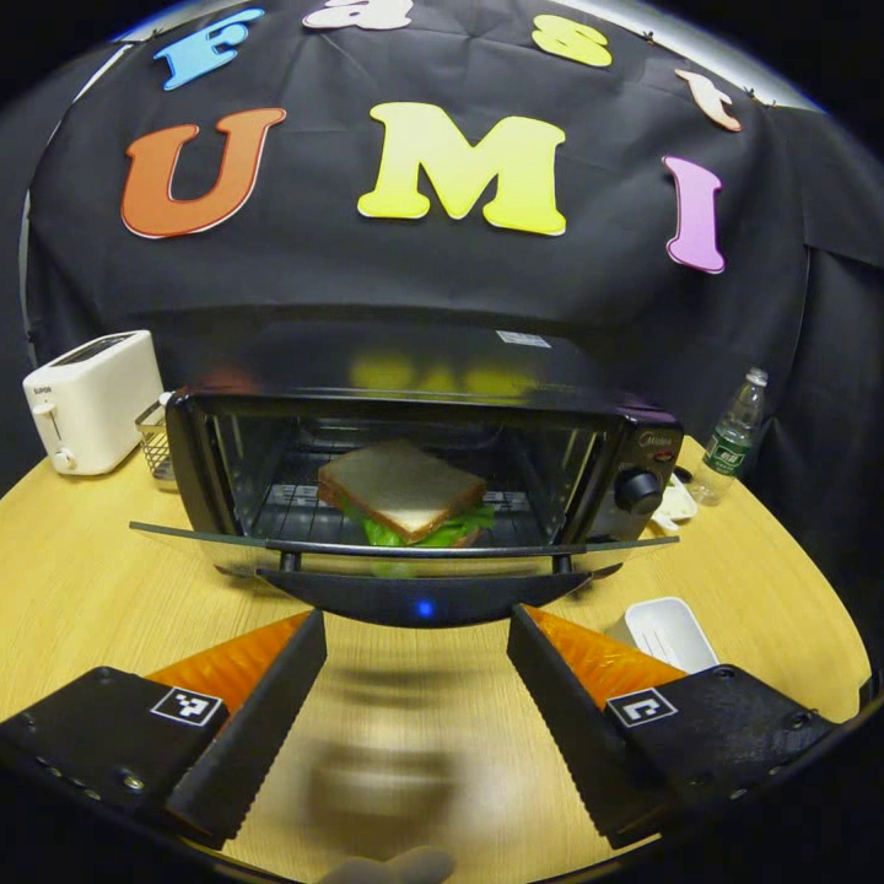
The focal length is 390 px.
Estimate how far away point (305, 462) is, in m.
0.352
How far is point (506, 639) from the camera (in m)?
0.254
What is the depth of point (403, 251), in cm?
48.5
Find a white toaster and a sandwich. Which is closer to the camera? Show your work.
White toaster: pixel (92, 388), depth ≈ 31.4 cm
Sandwich: pixel (414, 505), depth ≈ 26.6 cm
Comparison: 26.6 < 31.4
Closer to the camera: sandwich
